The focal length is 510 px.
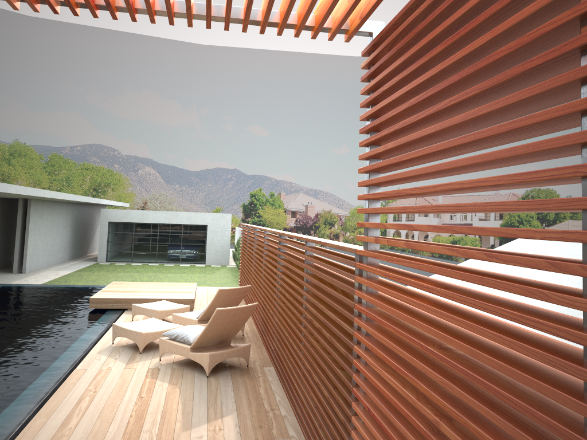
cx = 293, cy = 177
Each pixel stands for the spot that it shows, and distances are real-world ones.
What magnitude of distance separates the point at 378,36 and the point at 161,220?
996 inches

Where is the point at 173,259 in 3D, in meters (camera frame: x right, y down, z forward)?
(-6.38, 4.37, 27.04)

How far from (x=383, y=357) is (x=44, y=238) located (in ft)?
74.9

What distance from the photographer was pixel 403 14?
104 inches

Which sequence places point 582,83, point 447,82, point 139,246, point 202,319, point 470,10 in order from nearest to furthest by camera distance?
point 582,83 < point 470,10 < point 447,82 < point 202,319 < point 139,246

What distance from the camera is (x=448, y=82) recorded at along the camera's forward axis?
81.4 inches

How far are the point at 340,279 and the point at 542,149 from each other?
2.43 m

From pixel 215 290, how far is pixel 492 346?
11.8 metres

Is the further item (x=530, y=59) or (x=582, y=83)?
(x=530, y=59)

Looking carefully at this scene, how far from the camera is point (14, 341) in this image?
7375 mm

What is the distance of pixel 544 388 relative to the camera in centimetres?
140

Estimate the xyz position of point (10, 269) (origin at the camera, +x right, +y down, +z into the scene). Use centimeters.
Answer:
(-1197, 389, 2140)

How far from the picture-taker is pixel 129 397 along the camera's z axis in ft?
17.3

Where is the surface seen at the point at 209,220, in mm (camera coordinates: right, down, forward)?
(-4535, 2312, 27358)

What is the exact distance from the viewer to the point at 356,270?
130 inches

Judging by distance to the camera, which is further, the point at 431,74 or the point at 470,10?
the point at 431,74

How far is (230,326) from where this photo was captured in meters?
6.39

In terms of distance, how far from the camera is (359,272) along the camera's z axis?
3267 millimetres

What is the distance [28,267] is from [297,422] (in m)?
19.0

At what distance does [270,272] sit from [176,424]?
9.45 feet

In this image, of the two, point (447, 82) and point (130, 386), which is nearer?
point (447, 82)

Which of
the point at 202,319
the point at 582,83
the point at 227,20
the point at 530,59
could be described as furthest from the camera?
the point at 202,319

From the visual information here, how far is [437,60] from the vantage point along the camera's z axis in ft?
7.50
